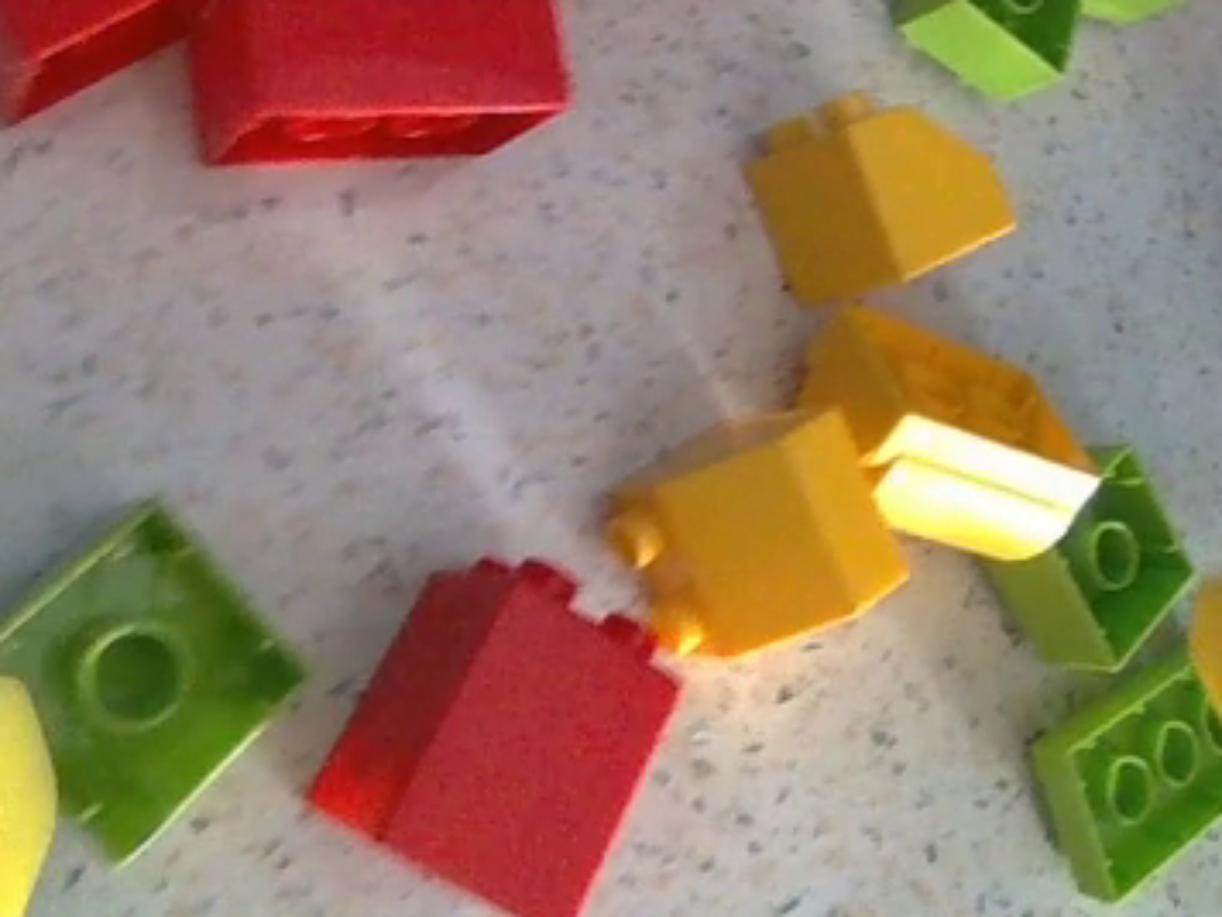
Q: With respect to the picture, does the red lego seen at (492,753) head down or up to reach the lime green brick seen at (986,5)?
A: up
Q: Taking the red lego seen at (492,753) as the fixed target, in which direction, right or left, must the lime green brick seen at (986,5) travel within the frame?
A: left
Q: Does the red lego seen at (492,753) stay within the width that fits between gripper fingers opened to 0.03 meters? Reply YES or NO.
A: NO
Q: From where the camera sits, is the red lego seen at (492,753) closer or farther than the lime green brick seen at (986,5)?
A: closer
